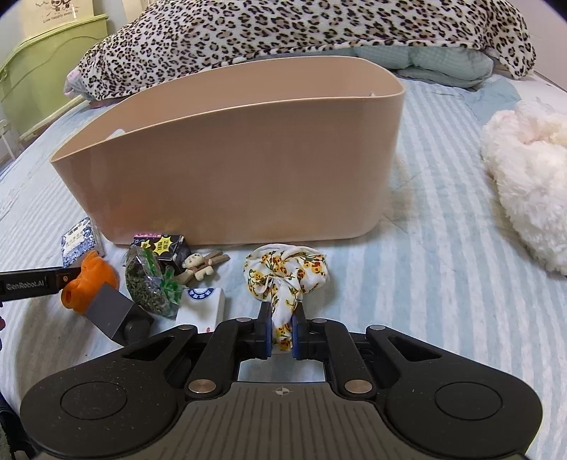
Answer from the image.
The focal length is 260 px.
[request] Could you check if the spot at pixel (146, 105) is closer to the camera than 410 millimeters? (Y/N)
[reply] Y
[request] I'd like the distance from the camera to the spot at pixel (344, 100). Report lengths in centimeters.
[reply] around 11.0 centimeters
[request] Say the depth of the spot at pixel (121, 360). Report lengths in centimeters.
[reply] around 6.1 centimeters
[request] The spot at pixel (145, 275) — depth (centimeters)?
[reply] around 15.7 centimeters
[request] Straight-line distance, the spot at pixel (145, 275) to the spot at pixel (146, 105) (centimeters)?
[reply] around 25.0 centimeters
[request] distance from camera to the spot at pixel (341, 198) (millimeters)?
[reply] around 162 millimeters
